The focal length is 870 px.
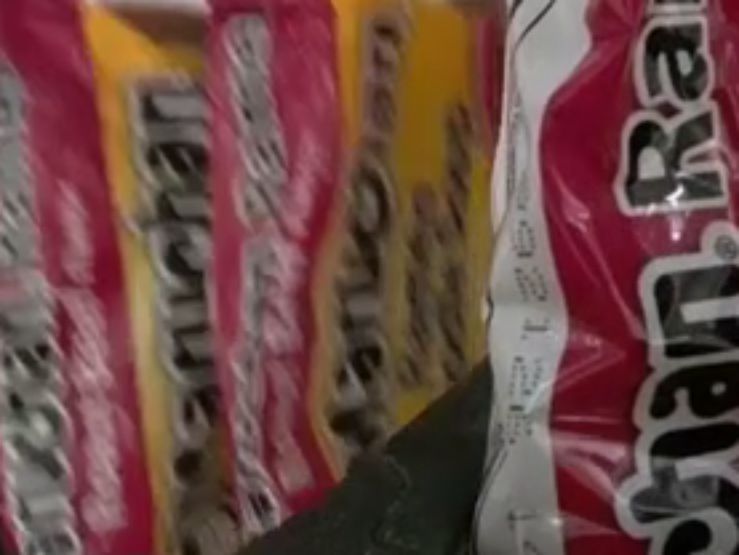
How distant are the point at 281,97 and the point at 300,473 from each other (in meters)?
0.060

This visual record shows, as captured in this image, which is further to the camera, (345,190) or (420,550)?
(345,190)

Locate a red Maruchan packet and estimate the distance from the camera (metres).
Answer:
[705,278], 0.055 metres

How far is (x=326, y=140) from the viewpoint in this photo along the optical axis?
0.468 feet

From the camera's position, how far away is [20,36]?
153mm

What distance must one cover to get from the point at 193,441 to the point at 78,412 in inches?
0.74

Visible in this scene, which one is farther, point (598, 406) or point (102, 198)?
point (102, 198)

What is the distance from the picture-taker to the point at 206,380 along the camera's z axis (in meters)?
0.152

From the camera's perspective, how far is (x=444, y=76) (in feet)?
0.490

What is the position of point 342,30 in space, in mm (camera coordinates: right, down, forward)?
(-4, -40, 141)

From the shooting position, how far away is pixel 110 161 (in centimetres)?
15.2

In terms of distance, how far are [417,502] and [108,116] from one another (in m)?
0.107

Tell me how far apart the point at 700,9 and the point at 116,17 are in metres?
0.121

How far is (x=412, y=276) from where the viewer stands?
152mm

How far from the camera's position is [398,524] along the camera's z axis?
63 millimetres

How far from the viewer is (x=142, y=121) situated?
15.2 cm

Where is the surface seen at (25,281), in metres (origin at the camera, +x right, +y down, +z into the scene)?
(-0.054, 0.000, 0.155)
